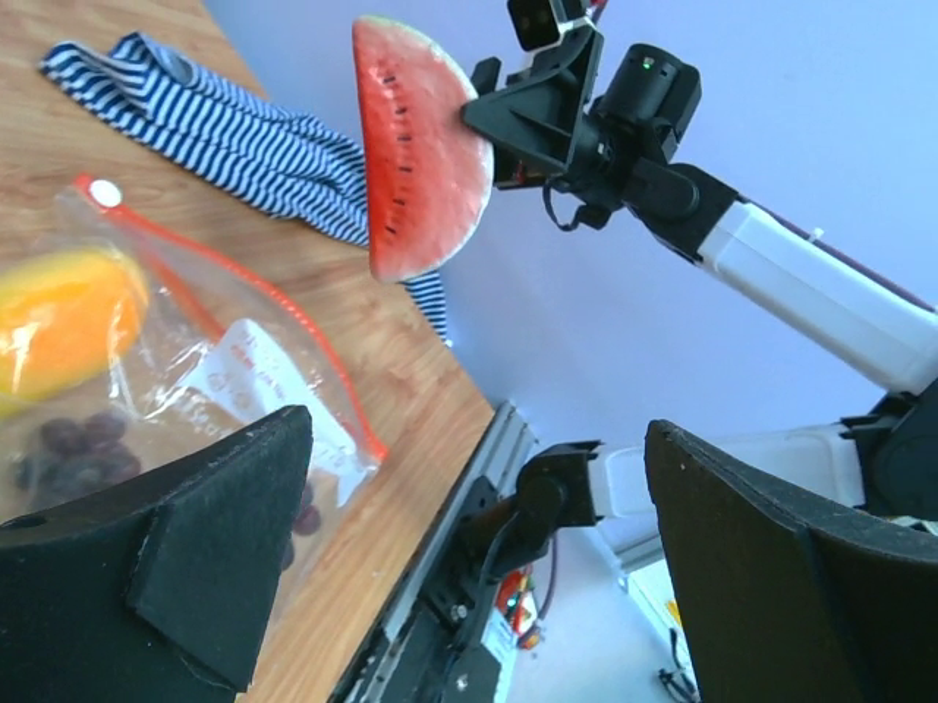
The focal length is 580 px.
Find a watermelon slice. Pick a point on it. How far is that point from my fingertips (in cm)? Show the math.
Where the fingertips would meet: at (475, 428), depth ≈ 14.9 cm
Watermelon slice: at (428, 164), depth ≈ 35.1 cm
Forward = object depth - fingertip depth = 35.1 - 14.9 = 20.2 cm
Right of the fingertips ≈ -2.9 cm
Down from the fingertips ≈ -13.6 cm
Straight-line distance = sqrt(forward^2 + right^2 + down^2) = sqrt(20.2^2 + (-2.9)^2 + (-13.6)^2) = 24.5 cm
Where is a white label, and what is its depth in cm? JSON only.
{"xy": [245, 374], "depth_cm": 31.8}
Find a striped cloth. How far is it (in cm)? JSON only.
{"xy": [268, 154], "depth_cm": 59.3}
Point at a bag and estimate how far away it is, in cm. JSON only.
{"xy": [148, 347], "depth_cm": 30.4}
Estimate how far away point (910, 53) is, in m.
0.594
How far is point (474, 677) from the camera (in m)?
0.449
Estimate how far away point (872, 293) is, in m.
0.394
